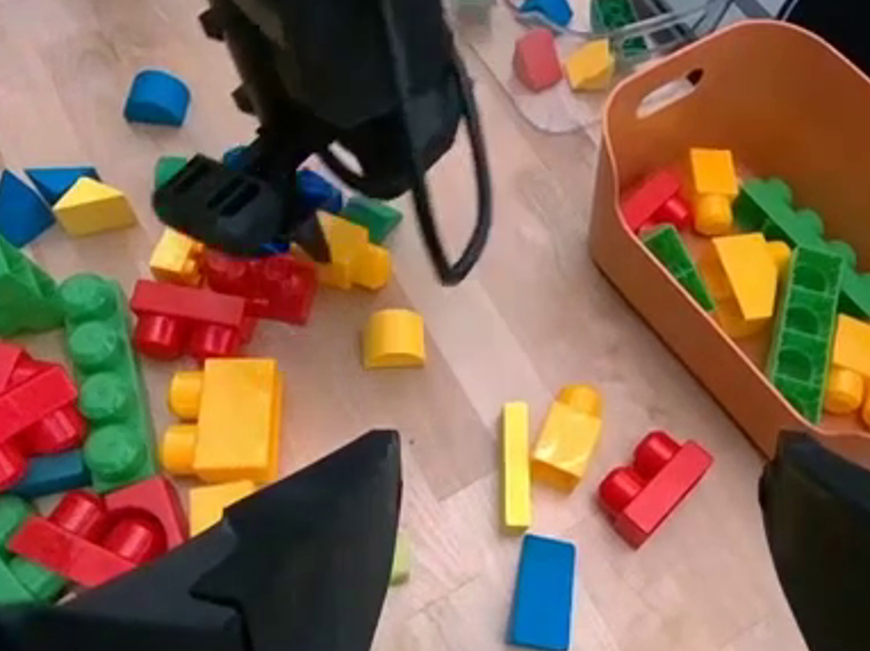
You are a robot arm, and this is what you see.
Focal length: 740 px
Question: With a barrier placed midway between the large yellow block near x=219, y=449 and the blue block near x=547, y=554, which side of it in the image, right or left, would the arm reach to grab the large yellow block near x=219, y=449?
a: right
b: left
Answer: b

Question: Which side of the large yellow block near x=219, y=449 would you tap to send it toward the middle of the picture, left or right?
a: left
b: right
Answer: a

